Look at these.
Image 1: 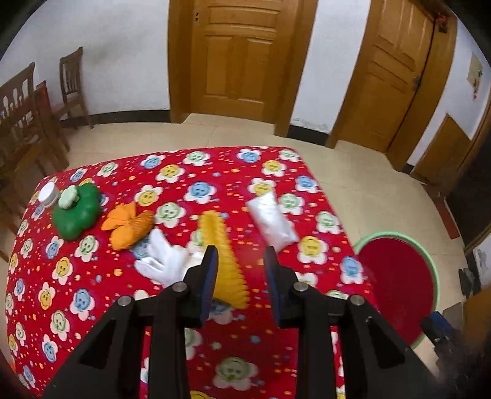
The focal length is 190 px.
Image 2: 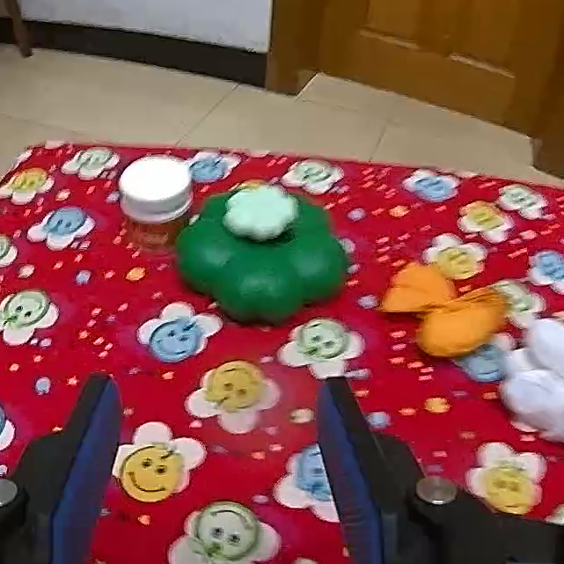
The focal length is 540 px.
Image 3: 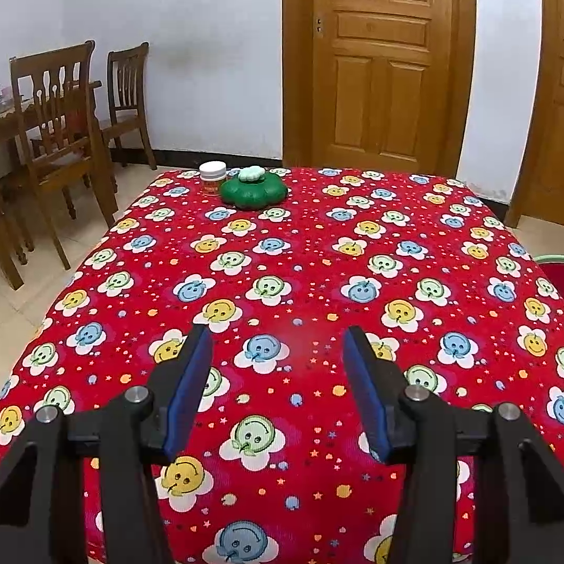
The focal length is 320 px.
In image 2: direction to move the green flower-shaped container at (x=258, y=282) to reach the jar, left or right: left
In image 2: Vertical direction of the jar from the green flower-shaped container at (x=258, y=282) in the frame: up
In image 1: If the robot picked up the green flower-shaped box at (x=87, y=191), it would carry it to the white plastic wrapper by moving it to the right in the frame.
